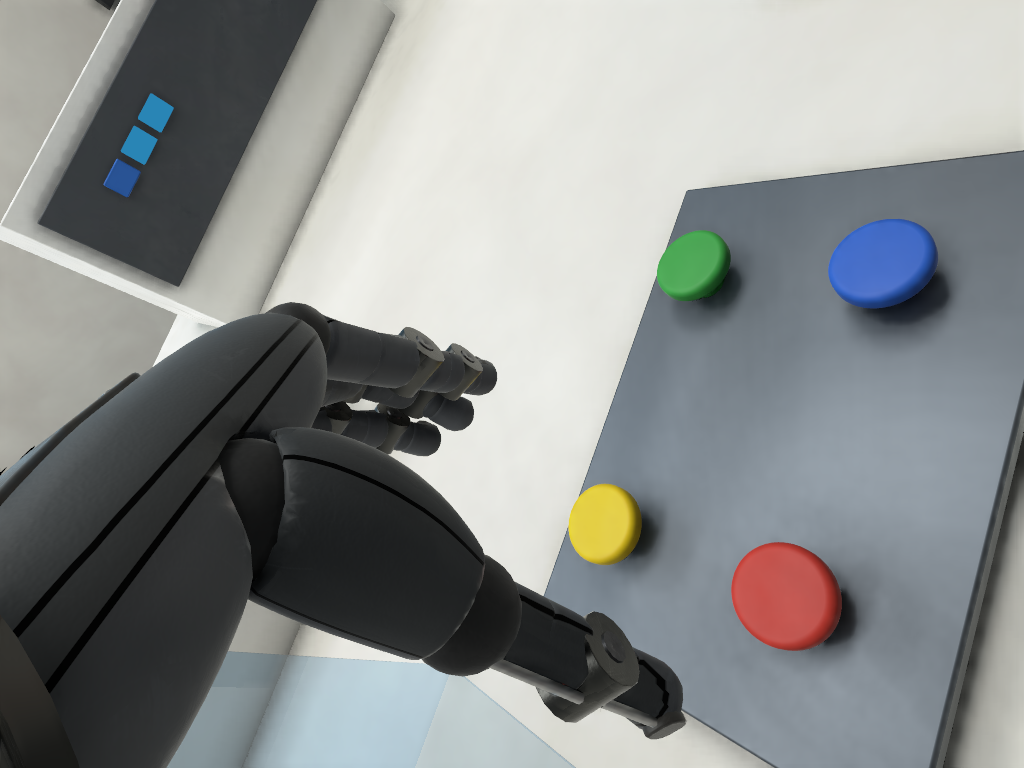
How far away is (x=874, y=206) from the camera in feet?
1.03

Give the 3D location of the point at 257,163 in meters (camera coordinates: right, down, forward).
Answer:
(-0.387, -0.335, 0.907)

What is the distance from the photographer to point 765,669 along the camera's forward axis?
0.886ft

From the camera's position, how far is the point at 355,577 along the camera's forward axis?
7.7 centimetres

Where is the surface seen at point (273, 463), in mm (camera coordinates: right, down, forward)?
(-31, 10, 78)

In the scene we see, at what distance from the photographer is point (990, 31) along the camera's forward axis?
0.33 m

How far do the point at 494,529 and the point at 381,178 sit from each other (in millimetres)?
561

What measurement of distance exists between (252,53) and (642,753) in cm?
98.1

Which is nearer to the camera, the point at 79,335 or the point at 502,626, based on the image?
the point at 502,626

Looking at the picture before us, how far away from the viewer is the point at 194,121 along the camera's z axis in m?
0.83

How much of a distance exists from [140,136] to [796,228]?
2.718ft

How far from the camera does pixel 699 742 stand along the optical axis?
0.29 meters

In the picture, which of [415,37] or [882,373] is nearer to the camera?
[882,373]

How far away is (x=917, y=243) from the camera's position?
0.27 metres

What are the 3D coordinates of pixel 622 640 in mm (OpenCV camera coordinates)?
(21, 48, 112)

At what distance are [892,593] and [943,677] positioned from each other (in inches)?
1.29

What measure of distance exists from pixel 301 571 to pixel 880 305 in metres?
0.29

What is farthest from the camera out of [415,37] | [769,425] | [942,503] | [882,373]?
[415,37]

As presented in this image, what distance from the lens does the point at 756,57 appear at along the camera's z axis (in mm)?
432

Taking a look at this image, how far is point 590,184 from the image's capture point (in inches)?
19.95

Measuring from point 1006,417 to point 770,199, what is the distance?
0.18 meters

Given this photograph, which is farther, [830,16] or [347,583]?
[830,16]

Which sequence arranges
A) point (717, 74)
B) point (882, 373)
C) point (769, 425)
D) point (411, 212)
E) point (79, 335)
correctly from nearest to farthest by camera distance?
point (882, 373)
point (769, 425)
point (717, 74)
point (411, 212)
point (79, 335)
